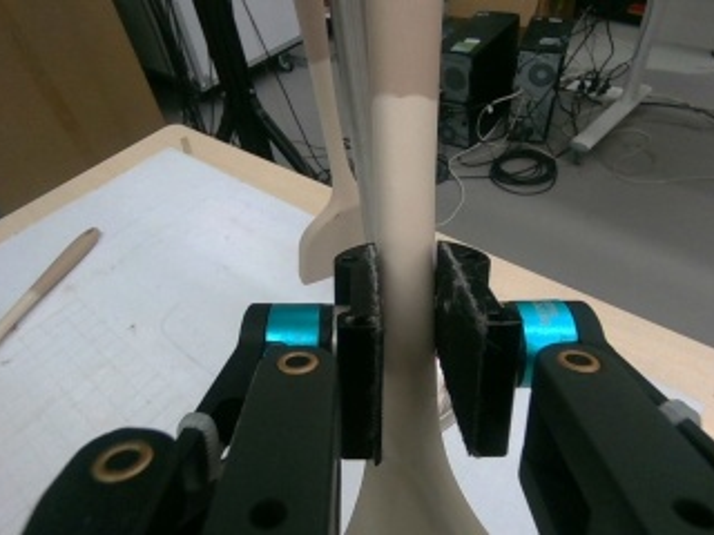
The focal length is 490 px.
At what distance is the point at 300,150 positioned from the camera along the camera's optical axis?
1.953 metres

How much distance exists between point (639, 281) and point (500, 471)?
1105 millimetres

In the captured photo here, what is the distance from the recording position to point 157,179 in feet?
2.416

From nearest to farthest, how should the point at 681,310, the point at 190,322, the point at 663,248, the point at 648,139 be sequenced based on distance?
the point at 190,322
the point at 681,310
the point at 663,248
the point at 648,139

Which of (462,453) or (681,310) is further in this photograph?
(681,310)

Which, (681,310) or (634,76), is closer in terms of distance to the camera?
(681,310)

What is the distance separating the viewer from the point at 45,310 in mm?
564

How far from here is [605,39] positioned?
7.338 ft

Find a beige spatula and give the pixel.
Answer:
(326, 210)

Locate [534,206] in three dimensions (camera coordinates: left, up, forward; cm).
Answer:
(-56.1, 19.4, 153.2)

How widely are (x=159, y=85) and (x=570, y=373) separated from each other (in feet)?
8.921

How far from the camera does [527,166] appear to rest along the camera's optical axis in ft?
5.491

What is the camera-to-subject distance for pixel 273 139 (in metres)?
1.656

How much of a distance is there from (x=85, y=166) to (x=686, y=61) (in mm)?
2528

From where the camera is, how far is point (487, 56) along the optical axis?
1.633 m

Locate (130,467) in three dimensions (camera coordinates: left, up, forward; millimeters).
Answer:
(25, -22, 54)

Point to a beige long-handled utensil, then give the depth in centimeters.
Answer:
[404, 168], 9.5 centimeters

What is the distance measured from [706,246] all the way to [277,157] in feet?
4.520

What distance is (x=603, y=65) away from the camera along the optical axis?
6.655 feet
